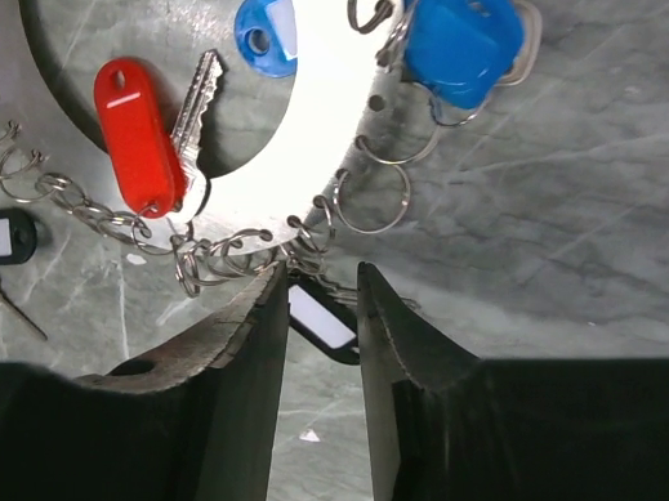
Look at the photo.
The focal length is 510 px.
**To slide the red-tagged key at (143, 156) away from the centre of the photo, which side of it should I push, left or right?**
right

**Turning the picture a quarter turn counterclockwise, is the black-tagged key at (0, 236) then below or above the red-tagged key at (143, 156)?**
below

